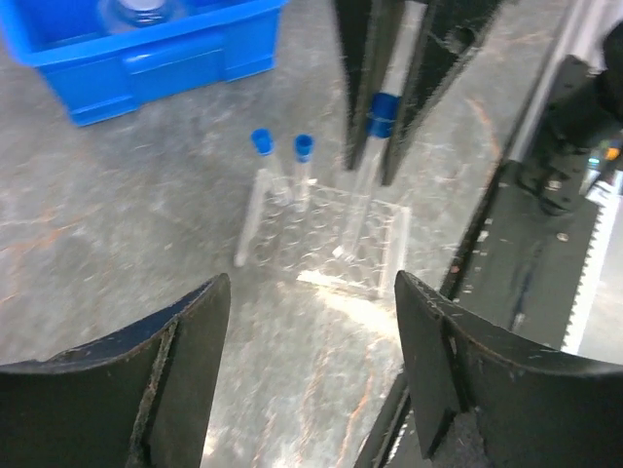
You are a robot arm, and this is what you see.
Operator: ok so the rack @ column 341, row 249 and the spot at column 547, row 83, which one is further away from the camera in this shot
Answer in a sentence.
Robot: Of the pair the rack @ column 341, row 249 and the spot at column 547, row 83, the one farther out is the spot at column 547, row 83.
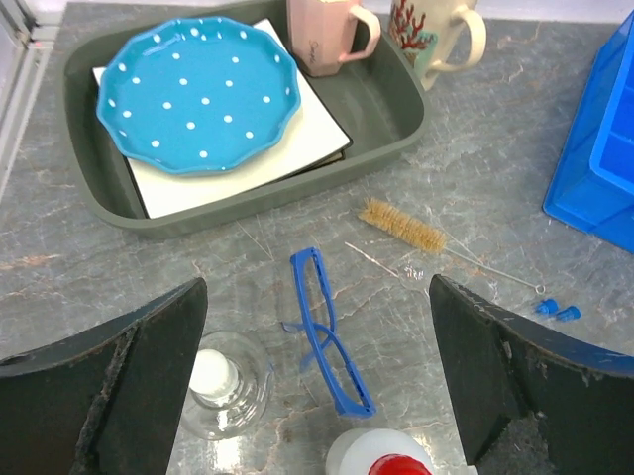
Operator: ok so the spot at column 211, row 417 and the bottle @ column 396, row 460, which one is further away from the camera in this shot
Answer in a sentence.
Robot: Of the pair the spot at column 211, row 417 and the bottle @ column 396, row 460, the one farther out is the spot at column 211, row 417.
